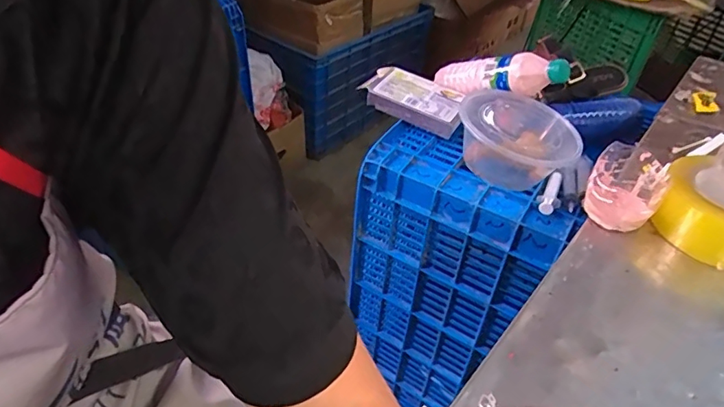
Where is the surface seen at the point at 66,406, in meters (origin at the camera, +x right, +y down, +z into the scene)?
(-0.186, 0.128, 0.322)

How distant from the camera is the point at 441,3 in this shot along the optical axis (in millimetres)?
2122

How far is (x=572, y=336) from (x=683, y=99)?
20.34 inches

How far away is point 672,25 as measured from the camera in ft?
5.931

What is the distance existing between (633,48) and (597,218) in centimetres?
119.3

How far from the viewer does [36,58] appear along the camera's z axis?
0.167 m

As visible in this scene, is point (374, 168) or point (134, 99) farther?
point (374, 168)

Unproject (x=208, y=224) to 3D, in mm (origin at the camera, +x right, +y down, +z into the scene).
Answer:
(-62, 9, 208)

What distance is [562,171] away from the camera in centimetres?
72.8

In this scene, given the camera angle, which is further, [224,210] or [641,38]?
[641,38]

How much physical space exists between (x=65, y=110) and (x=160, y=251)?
2.52 inches

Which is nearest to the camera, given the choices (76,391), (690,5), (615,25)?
(76,391)

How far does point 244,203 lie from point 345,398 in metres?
0.106

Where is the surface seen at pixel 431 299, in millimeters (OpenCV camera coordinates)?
(114, 159, 845)

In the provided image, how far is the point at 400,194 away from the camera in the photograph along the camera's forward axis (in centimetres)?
75.0

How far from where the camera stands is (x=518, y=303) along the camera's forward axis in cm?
73.2

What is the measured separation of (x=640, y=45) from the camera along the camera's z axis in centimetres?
141.1

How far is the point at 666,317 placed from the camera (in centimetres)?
41.6

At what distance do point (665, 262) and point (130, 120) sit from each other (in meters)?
0.467

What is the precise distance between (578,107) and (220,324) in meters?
0.755

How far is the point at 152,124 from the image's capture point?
0.187 m

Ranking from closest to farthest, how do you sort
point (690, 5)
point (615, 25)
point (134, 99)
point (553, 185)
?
point (134, 99), point (553, 185), point (690, 5), point (615, 25)

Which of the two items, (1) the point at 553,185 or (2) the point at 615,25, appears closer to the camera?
(1) the point at 553,185
